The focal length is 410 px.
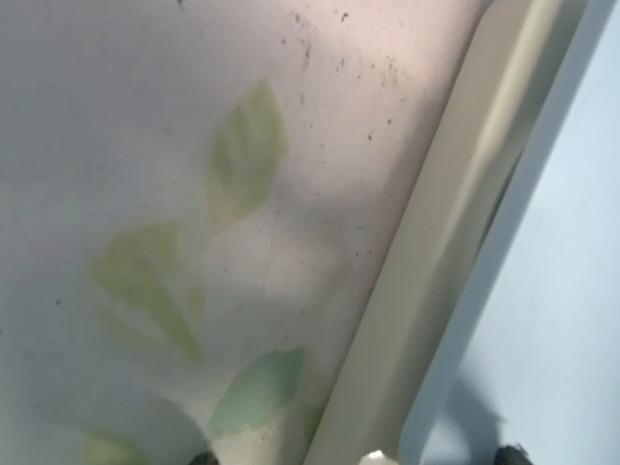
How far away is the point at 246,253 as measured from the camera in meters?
0.096

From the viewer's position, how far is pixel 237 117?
91 mm

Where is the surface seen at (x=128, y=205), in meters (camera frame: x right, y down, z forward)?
(-0.035, -0.005, 0.086)

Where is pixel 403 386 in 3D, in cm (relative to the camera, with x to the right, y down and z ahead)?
(2.1, 3.3, 9.3)

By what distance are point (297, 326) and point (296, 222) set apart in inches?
0.94

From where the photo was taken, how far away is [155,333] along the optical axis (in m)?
0.092

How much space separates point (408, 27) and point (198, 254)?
0.071 metres

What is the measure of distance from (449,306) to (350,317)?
0.086 ft

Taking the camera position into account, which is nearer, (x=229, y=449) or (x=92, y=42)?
(x=92, y=42)

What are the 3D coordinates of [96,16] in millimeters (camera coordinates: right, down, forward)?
(-39, -37, 80)

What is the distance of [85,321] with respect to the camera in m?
0.087

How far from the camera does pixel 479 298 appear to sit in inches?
3.33

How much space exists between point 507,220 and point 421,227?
2.0 centimetres

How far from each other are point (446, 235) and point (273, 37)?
0.056 meters

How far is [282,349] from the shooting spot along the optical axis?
4.02 inches

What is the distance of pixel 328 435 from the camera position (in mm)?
102

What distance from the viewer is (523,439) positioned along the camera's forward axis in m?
0.094

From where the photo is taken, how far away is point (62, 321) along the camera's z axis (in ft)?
0.281
